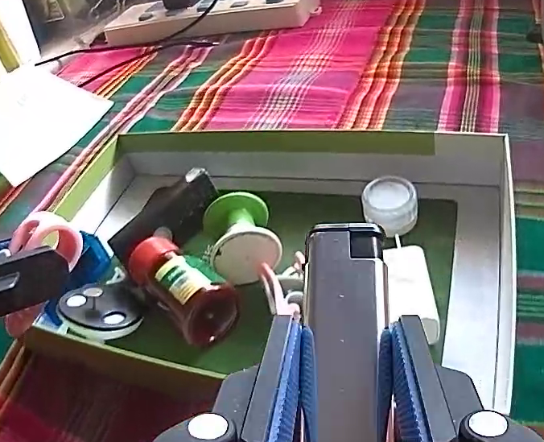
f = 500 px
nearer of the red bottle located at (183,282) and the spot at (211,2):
red bottle located at (183,282)
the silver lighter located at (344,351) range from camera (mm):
117
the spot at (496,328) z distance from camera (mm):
193
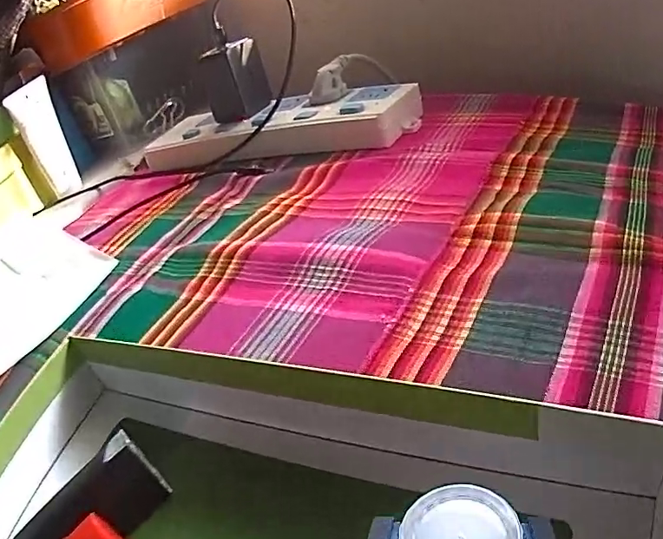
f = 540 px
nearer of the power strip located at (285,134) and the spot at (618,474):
spot at (618,474)
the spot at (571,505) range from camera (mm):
126
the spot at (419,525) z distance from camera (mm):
108
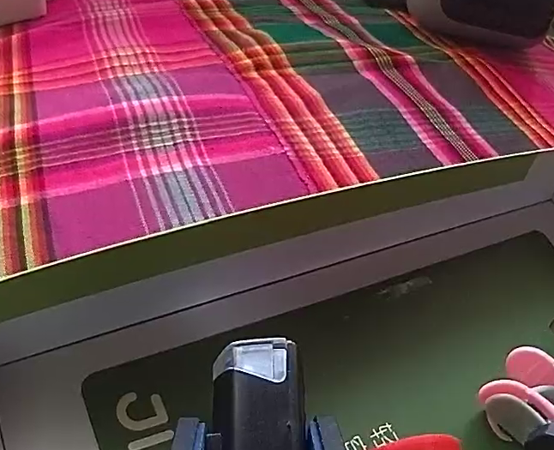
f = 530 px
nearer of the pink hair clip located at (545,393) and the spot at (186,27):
pink hair clip located at (545,393)
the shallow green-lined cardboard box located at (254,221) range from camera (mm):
144
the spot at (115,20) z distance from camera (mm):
289
